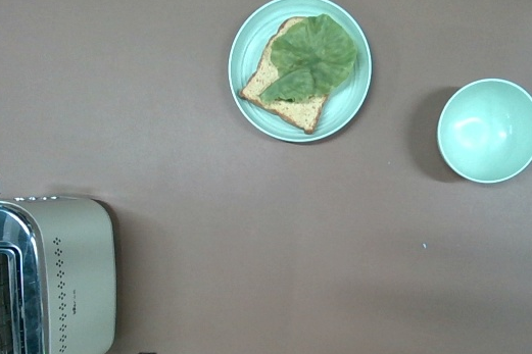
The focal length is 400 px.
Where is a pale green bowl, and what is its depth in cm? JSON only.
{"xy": [491, 121], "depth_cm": 54.8}
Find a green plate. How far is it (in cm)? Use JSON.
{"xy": [259, 28], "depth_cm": 55.3}
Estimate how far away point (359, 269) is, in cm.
59.4
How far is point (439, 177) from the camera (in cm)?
57.4
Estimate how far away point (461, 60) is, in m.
0.556
